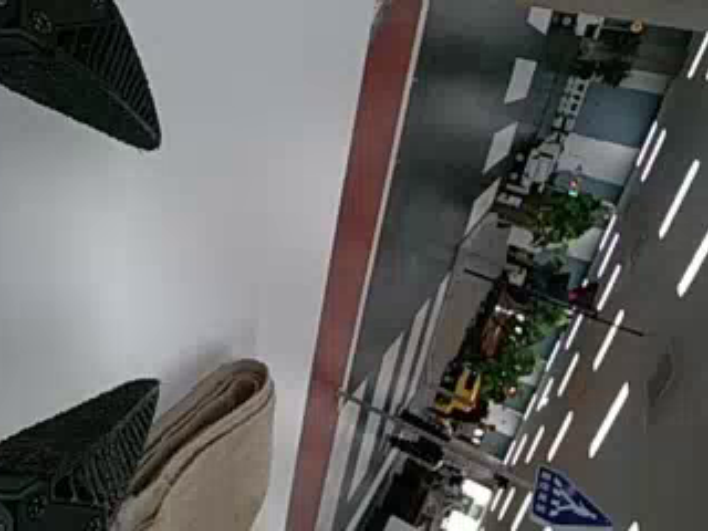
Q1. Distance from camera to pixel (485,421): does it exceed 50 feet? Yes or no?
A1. no

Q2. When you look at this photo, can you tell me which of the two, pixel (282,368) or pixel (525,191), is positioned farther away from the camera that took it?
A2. pixel (525,191)

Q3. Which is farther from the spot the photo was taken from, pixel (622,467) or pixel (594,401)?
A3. pixel (594,401)

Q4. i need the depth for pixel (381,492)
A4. 26.3 feet

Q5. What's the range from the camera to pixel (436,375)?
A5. 28.3 feet

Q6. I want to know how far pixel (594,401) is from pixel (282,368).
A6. 26.8 feet

